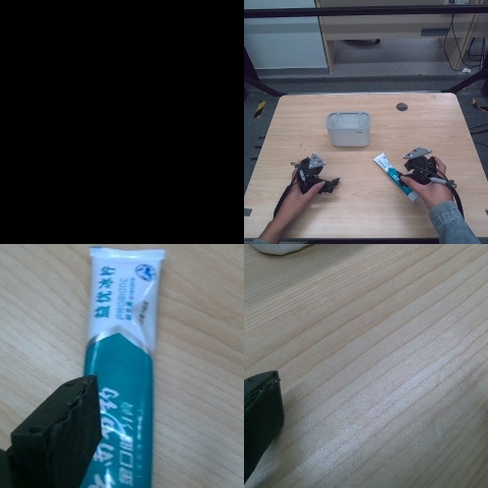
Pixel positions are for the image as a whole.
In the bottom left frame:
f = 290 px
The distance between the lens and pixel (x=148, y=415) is 14.0 cm.
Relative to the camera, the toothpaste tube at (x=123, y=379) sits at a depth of 14.3 cm.
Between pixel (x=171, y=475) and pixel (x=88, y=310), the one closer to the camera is pixel (x=171, y=475).
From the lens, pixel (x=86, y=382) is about 9.3 cm away.
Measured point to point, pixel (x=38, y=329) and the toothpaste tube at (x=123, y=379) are 6.4 cm apart.
